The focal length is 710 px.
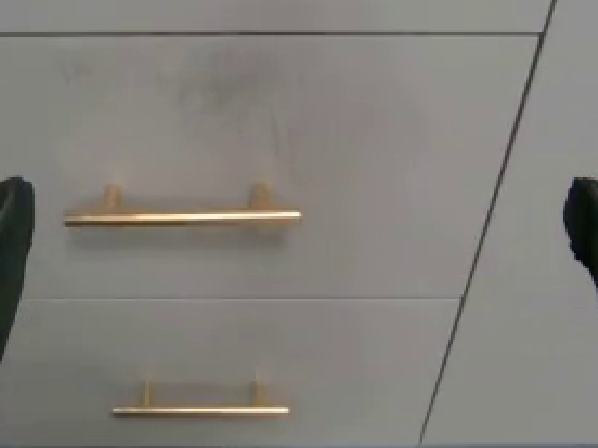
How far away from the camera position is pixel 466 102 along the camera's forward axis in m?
0.42

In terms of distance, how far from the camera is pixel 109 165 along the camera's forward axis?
17.25 inches

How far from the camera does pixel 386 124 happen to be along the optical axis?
0.43 m

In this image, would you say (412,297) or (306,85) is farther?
(412,297)

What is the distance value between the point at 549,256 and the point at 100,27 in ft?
1.16

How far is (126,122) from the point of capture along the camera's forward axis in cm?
41.6

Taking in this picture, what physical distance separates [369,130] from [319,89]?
4.4 cm

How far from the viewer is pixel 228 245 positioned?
1.634ft

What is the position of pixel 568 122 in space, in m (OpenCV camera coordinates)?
(0.163, -0.062, 0.440)

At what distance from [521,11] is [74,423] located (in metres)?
0.53

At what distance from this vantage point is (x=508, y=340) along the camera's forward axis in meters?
0.60

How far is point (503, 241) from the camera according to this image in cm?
51.4

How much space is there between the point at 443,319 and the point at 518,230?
108 mm

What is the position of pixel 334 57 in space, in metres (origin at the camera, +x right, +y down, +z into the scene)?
(0.019, -0.093, 0.395)

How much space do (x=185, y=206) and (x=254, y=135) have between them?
0.250ft

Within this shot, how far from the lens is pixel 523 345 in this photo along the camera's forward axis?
612 millimetres

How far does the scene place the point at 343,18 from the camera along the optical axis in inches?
14.86

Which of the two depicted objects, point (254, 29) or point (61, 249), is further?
point (61, 249)

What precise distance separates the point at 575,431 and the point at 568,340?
17.2cm

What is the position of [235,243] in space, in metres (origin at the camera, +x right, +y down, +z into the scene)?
(-0.047, 0.014, 0.498)

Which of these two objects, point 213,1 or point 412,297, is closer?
point 213,1
